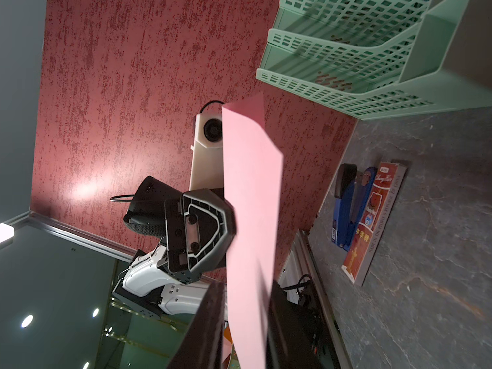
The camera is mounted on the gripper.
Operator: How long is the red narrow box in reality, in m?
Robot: 0.193
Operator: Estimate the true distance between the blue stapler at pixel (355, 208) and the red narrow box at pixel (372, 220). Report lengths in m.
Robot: 0.050
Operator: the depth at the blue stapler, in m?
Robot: 0.414
